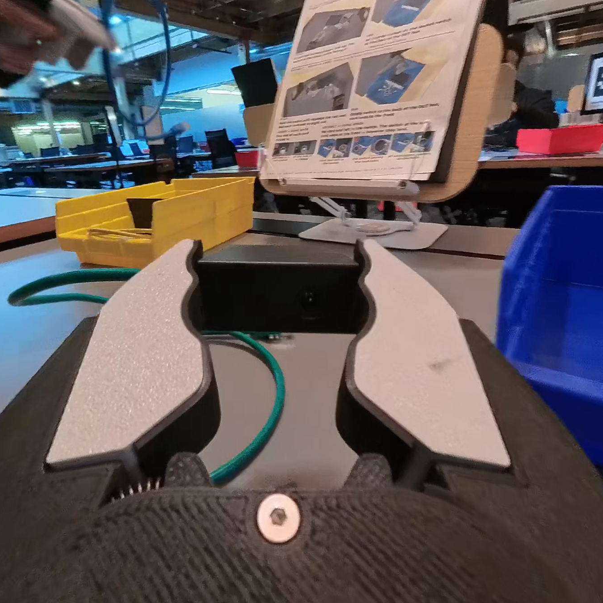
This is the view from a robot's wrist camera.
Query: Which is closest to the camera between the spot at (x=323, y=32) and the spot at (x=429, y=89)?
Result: The spot at (x=429, y=89).
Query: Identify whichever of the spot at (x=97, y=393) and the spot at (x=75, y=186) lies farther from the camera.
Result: The spot at (x=75, y=186).
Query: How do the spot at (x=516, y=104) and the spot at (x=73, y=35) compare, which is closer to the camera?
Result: The spot at (x=73, y=35).
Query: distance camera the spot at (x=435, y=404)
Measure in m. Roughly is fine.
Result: 0.07 m.
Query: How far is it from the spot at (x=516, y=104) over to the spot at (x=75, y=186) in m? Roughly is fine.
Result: 4.27 m.
